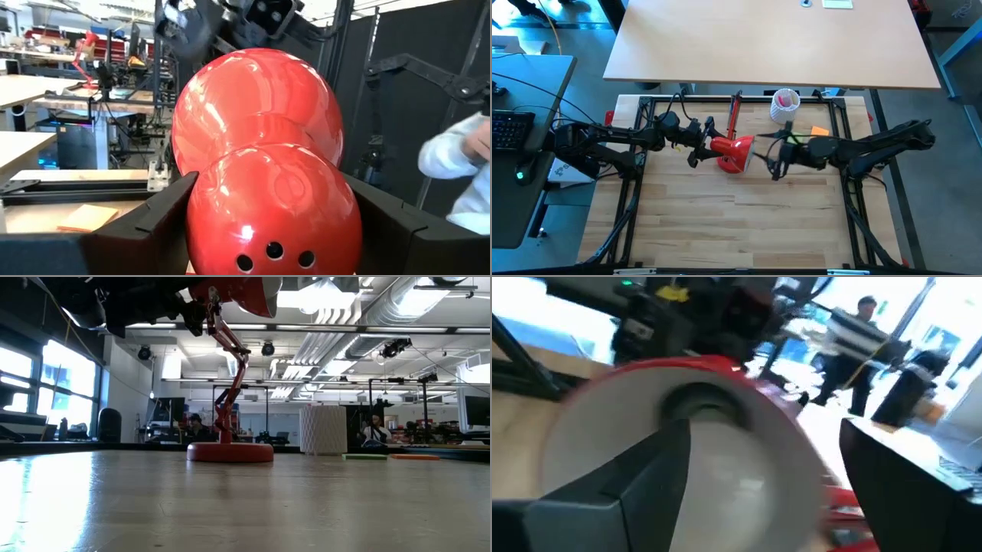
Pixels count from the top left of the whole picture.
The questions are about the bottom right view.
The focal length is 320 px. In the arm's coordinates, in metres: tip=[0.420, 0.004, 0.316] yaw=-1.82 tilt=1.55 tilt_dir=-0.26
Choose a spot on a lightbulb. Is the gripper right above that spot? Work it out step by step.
Lightbulb: pixel (733, 469)
Spot straight below the gripper: (708, 538)
Error right in the picture: about 0.001 m
Error up in the picture: about 0.018 m
Picture right, in the arm's axes = (cos(yaw), sin(yaw)) = (cos(-1.82), sin(-1.82)) = (-0.247, -0.969)
Picture up, in the arm's axes = (-sin(yaw), cos(yaw)) = (0.969, -0.247)
Move = error right * picture right + error up * picture up = 0.001 * (-0.247, -0.969) + 0.018 * (0.969, -0.247) = (0.017, -0.005) m
Goal = tip + move = (0.420, 0.004) + (0.017, -0.005) = (0.437, -0.001) m
Length of the move = sqrt(0.017^2 + (-0.005)^2) = 0.018 m
Lined up (within 0.02 m)? 0.018 < 0.02, so yes
